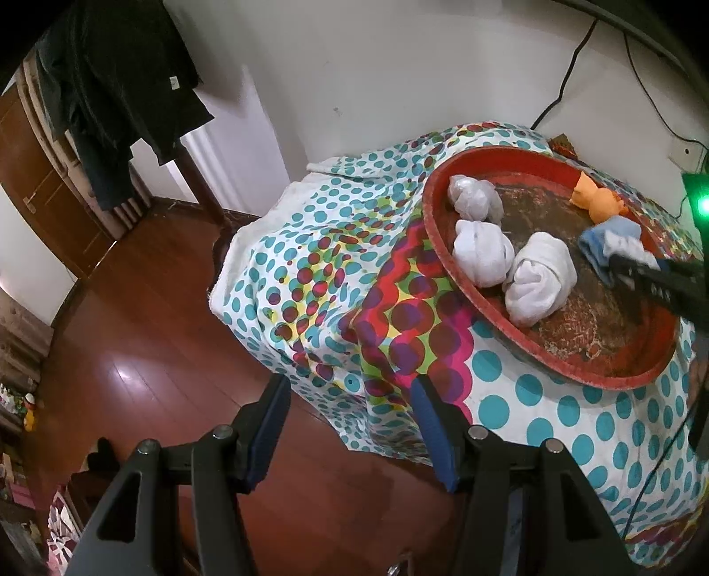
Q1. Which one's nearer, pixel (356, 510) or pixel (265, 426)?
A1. Pixel (265, 426), it seems.

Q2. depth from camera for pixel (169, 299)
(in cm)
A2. 114.1cm or so.

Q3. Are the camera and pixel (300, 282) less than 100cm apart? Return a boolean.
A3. True

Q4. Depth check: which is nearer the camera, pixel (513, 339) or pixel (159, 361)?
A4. Pixel (513, 339), it seems.

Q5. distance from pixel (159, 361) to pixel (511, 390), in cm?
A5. About 125.2cm.

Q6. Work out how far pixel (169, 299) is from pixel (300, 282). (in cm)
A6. Looks like 111.0cm.

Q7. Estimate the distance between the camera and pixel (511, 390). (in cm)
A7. 16.7cm or so.

